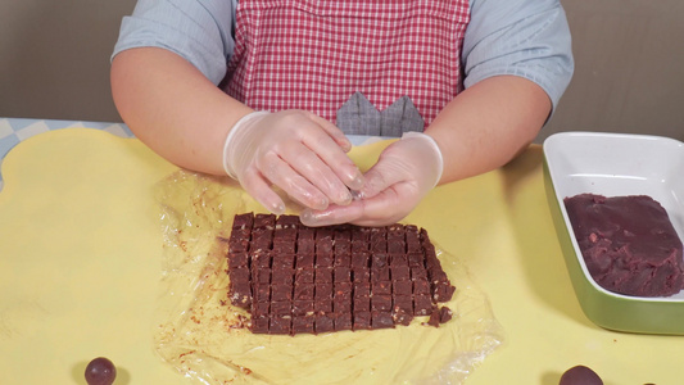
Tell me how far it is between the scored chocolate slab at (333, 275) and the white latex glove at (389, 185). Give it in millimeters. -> 118 millimeters
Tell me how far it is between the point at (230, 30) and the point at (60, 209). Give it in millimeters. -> 330 millimeters
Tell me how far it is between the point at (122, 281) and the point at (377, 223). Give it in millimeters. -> 291 millimeters
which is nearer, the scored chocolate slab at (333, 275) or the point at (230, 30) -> The scored chocolate slab at (333, 275)
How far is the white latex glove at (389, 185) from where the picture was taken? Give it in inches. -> 47.4 inches
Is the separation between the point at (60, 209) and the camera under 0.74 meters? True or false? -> False
